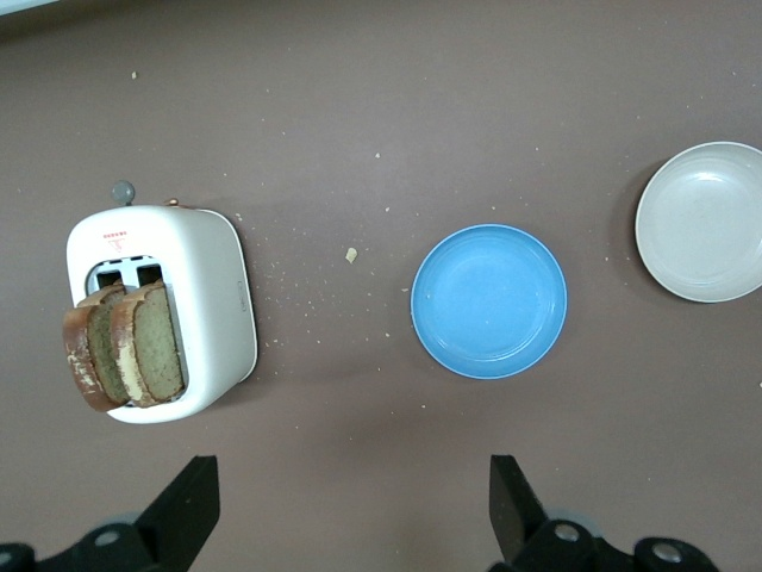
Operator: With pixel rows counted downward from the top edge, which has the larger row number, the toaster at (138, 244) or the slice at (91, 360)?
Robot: the slice
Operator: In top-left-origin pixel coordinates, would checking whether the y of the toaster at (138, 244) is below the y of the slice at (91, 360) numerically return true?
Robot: yes
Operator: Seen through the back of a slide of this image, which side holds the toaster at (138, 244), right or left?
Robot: right
